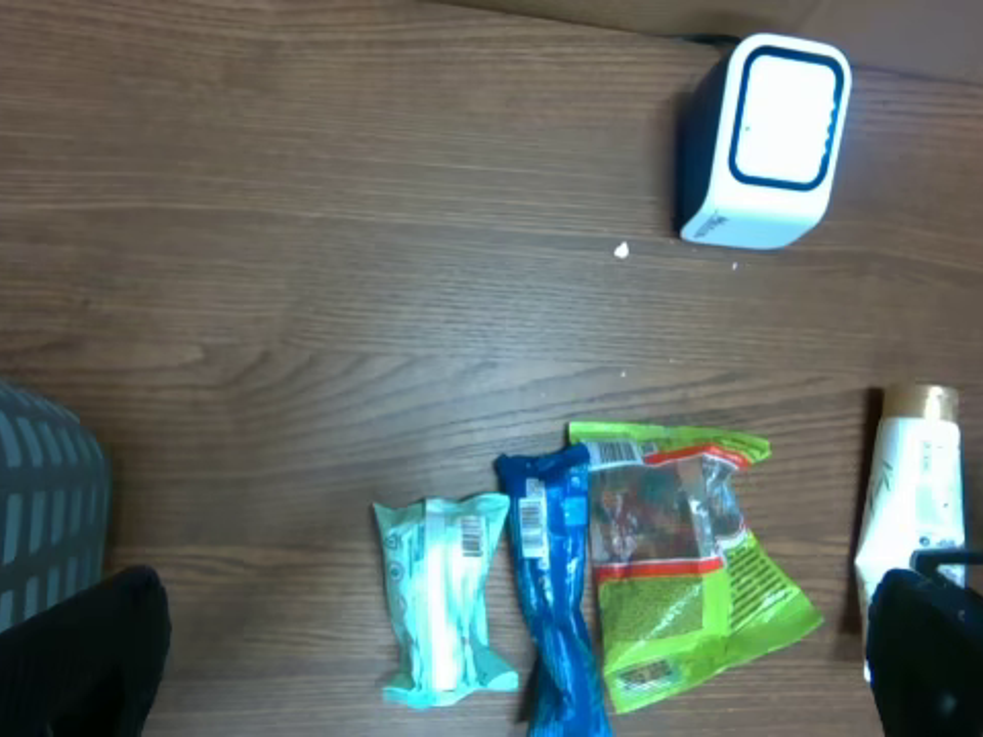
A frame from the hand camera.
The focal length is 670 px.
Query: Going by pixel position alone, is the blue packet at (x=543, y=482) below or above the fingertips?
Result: The blue packet at (x=543, y=482) appears above the fingertips in the photo.
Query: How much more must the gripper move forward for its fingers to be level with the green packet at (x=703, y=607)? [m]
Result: Around 0.240 meters to go.
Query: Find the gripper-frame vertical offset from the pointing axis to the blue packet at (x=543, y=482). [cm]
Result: It's 17.8 centimeters down.
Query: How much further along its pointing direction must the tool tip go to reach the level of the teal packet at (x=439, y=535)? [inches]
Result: Around 9.6 inches to go.
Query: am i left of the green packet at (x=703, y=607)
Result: yes
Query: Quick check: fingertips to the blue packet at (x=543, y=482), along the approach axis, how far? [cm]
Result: Still 27.9 centimeters.
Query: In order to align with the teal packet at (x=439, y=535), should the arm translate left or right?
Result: Confirmed: left.
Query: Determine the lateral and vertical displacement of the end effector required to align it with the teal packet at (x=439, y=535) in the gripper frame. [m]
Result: Move 0.042 meters left and 0.191 meters down.
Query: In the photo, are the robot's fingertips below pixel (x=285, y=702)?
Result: No.
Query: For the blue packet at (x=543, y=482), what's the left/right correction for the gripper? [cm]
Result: It's 2.2 centimeters right.
